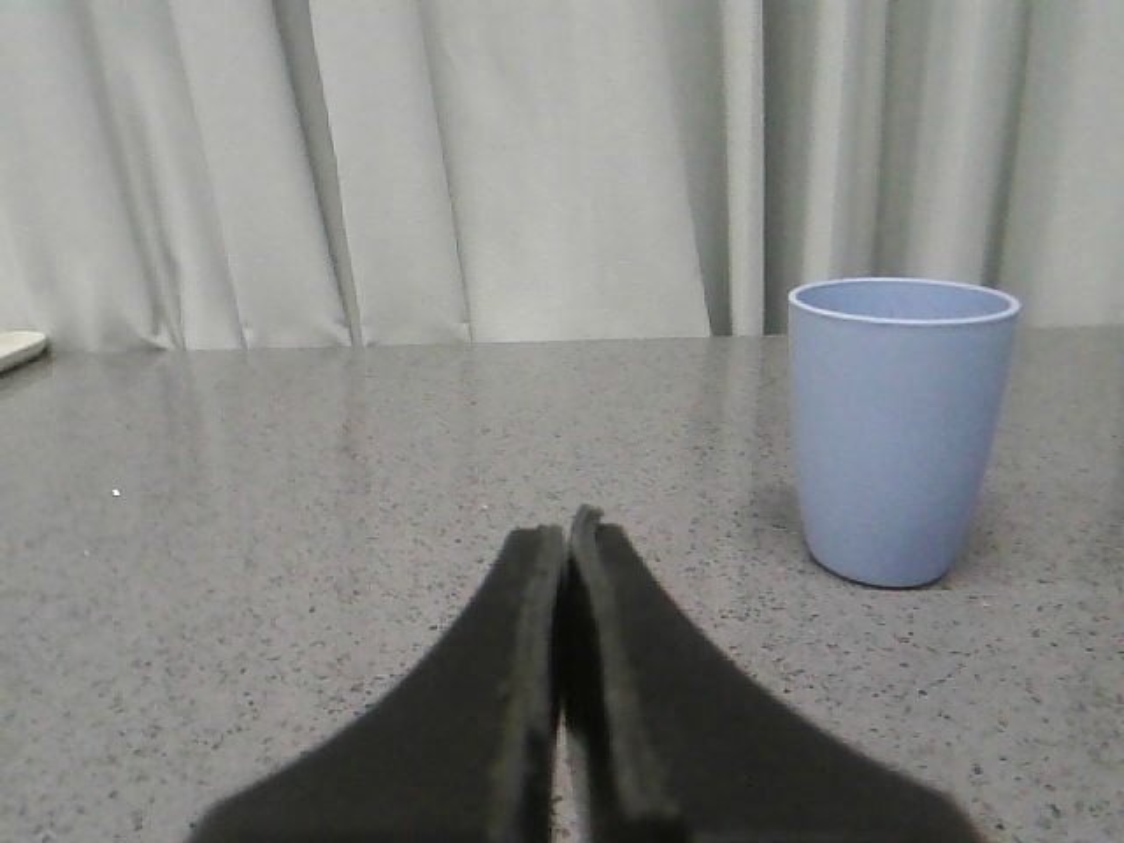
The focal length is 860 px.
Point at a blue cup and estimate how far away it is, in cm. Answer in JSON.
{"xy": [900, 360], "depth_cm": 28.7}
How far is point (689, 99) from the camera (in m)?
0.638
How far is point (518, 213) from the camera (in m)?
0.668
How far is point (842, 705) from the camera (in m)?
0.263
